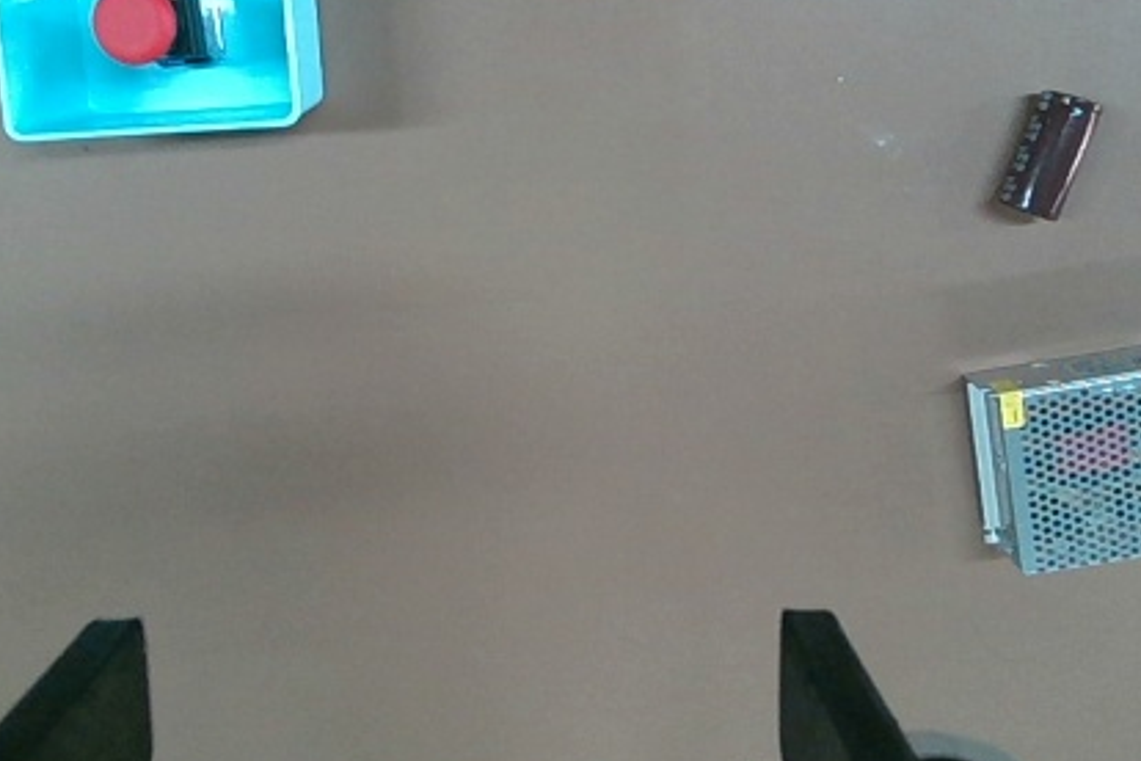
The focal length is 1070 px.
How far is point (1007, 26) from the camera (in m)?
0.538
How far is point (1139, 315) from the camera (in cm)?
55.6
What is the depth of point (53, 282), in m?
0.588
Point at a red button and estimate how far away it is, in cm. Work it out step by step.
Pixel: (133, 15)
Edges: (95, 23), (177, 23)
Span in pixels = 177 - 95 = 82 px
True span ≈ 3.8 cm
Distance from the camera = focal length · true span / span in pixels = 1070 · 3.8 / 82 = 49.6 cm
